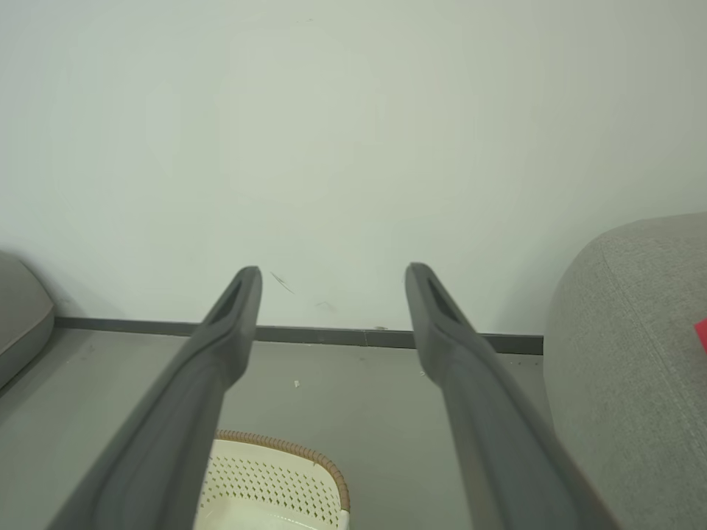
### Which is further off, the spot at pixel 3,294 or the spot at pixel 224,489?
the spot at pixel 3,294

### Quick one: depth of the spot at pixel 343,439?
0.603m

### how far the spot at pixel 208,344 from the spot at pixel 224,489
0.569m

